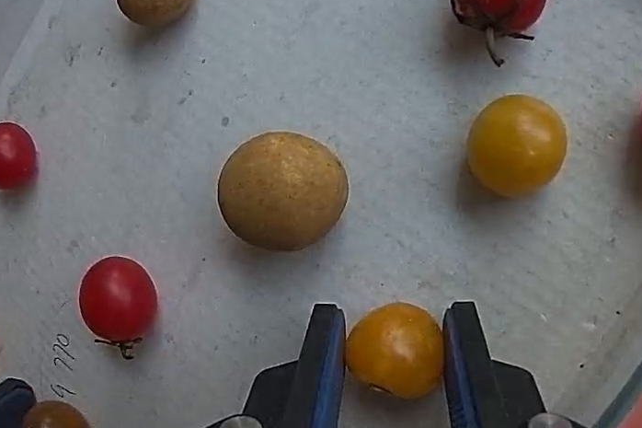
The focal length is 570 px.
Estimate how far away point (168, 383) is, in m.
0.142
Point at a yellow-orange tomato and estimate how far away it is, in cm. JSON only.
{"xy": [395, 347], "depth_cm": 11.5}
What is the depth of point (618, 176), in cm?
12.4
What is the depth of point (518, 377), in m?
0.096
